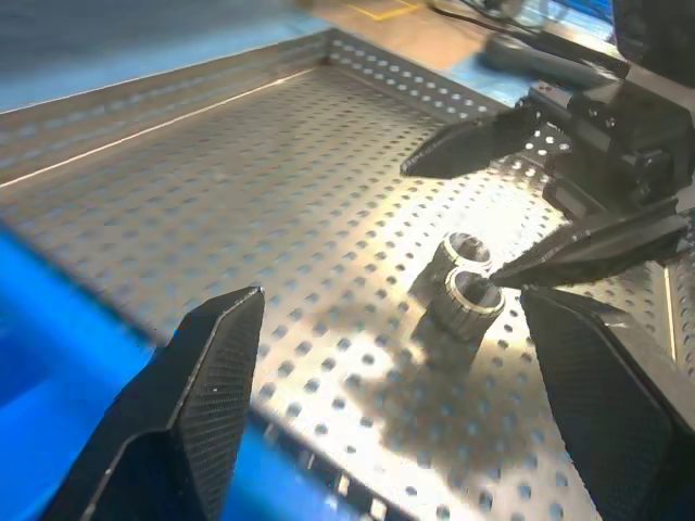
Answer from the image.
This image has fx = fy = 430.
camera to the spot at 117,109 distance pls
Roughly 0.285 meters.
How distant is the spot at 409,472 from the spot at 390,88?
Roughly 0.404 meters.
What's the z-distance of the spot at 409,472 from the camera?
Roughly 0.167 meters.
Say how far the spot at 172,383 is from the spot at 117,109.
Roughly 0.284 meters.
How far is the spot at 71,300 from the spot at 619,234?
Roughly 0.199 meters.
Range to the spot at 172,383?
Roughly 0.064 meters.
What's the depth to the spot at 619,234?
Roughly 0.163 meters.
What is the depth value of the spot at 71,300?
Roughly 0.136 meters.
